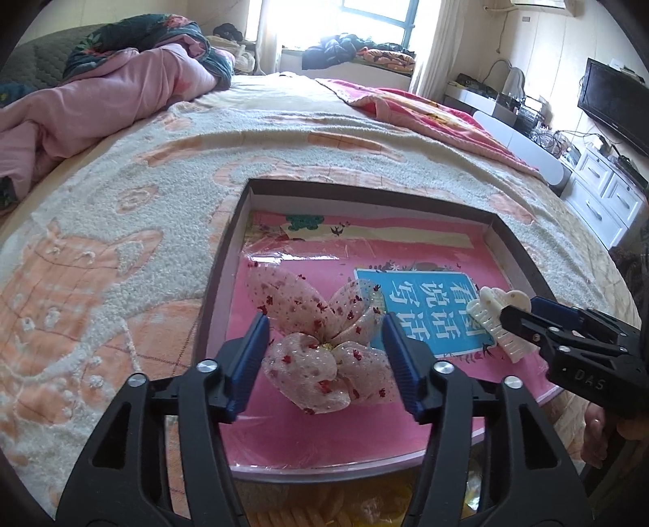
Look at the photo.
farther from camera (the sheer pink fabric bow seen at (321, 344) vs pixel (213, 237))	Pixel (213, 237).
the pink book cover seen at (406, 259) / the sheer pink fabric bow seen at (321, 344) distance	13.1 cm.
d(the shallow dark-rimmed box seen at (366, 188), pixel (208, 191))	18.1 cm.
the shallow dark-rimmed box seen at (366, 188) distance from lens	23.9 cm.
